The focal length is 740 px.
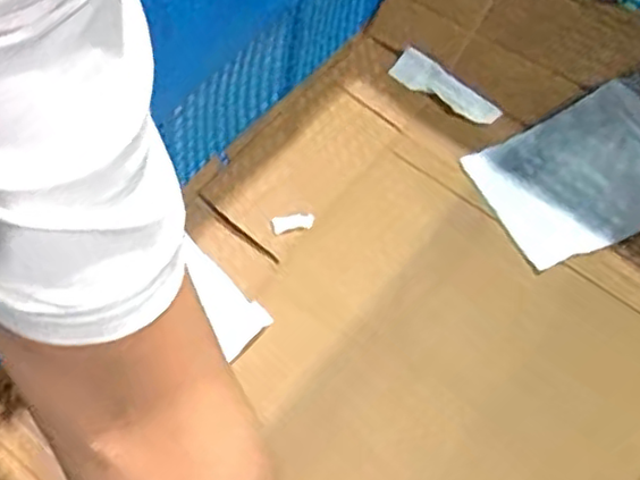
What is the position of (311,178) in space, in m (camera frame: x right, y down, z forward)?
(-0.009, -0.054, 0.667)

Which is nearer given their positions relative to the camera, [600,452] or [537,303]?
[600,452]

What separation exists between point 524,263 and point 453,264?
0.198ft

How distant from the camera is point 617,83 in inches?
26.54

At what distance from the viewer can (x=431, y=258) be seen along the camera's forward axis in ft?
2.204

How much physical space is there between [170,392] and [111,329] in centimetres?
4.3

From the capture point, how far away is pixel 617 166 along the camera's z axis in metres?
0.678

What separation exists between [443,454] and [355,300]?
14.6 centimetres

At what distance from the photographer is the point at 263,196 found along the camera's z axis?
650mm

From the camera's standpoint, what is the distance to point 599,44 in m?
0.678

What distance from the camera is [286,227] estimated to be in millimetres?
645

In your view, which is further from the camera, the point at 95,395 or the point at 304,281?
the point at 304,281

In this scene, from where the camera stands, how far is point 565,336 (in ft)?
2.126

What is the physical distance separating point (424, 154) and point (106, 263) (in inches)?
20.89

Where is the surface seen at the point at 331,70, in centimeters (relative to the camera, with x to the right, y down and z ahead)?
(0.9, -16.5, 73.9)

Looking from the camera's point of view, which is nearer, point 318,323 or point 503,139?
point 318,323

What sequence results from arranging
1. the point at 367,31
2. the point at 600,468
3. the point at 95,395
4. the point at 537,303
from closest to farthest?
1. the point at 95,395
2. the point at 600,468
3. the point at 537,303
4. the point at 367,31

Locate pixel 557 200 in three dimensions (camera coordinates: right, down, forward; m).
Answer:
(0.211, -0.035, 0.695)

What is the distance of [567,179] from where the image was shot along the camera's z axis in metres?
0.696

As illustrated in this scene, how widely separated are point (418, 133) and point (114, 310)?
53.7 cm

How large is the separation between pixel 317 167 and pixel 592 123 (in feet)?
0.803

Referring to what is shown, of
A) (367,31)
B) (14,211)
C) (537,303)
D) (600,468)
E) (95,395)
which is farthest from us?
(367,31)

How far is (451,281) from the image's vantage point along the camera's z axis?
2.181ft
